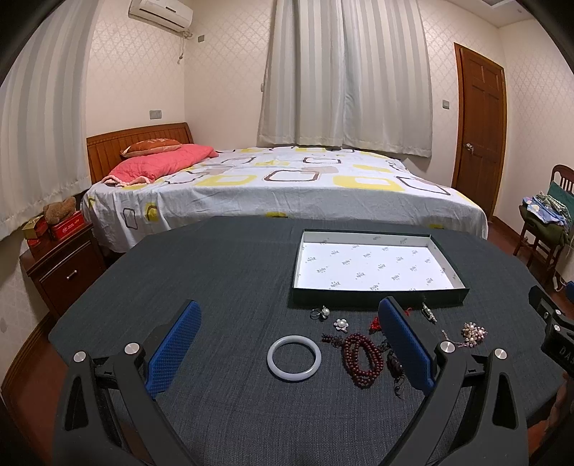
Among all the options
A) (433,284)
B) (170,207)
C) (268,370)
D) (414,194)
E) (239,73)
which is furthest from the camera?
(239,73)

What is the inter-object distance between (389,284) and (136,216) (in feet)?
3.38

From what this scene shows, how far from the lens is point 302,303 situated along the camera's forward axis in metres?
0.35

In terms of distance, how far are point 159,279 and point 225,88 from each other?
216.3 cm

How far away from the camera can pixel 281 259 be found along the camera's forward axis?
1.571 feet

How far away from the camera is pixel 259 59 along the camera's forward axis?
160.6 centimetres

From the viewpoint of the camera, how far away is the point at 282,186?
74.9cm

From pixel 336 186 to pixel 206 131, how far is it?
6.381 feet

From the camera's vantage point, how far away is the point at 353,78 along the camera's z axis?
152.3cm

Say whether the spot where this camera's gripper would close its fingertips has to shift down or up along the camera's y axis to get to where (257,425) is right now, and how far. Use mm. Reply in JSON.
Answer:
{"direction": "down", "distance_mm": 168}

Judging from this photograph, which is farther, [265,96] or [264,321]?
[265,96]

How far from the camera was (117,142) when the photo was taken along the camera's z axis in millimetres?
1126

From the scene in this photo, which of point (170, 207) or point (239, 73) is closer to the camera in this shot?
point (170, 207)

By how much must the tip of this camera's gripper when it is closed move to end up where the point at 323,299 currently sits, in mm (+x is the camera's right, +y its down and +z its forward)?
(54, 60, 207)

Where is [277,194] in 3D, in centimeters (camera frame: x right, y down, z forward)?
(-4.3, -15.6, 73.7)

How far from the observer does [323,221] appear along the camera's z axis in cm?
69.1

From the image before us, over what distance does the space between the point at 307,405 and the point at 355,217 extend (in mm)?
605

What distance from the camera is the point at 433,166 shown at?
182.4 centimetres

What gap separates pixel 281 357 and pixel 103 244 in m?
1.28

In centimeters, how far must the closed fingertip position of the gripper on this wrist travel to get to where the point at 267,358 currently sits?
18.0

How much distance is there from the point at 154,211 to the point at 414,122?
2.16 m

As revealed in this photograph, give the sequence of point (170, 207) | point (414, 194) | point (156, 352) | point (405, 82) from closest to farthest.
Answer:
point (156, 352) → point (414, 194) → point (170, 207) → point (405, 82)

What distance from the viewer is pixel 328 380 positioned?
0.23 metres

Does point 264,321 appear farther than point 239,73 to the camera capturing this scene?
No

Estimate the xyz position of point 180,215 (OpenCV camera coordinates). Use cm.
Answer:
(-43.6, -9.9, 80.1)

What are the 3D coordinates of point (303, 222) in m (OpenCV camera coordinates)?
(0.043, -0.053, 0.675)

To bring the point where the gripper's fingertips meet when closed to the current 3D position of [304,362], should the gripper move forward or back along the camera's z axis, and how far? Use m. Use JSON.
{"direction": "forward", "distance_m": 0.123}
